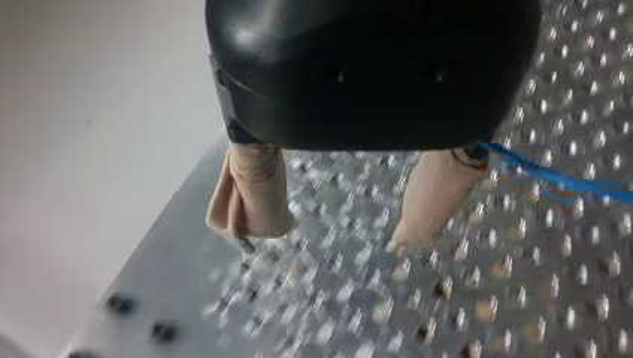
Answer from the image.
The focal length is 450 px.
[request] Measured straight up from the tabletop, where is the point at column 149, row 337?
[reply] It's 0.0 inches up.
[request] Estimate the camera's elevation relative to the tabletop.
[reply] The camera is at 8.2 inches.
